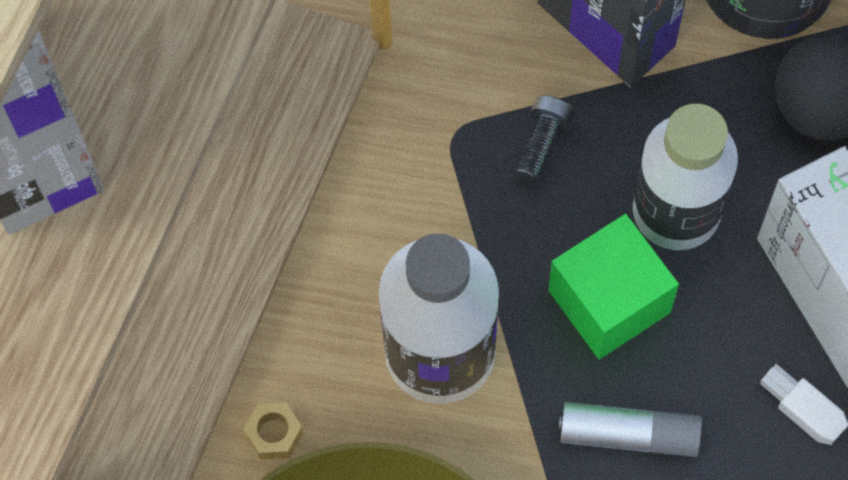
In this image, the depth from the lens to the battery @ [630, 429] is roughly 111.4 cm.
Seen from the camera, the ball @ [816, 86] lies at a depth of 114.3 cm.
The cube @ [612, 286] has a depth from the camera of 111.4 cm.
